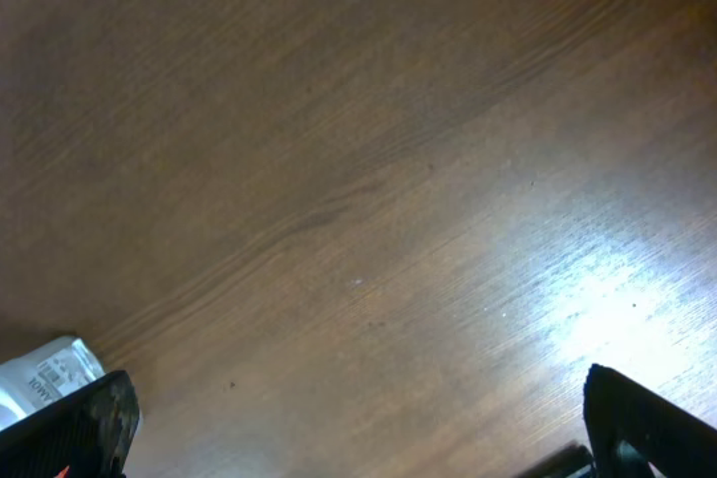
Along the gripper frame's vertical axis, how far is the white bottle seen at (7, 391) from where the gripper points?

15.4 centimetres down.

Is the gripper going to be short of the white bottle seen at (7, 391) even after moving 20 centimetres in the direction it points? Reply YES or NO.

NO.

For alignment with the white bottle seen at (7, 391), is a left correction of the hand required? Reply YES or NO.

YES.

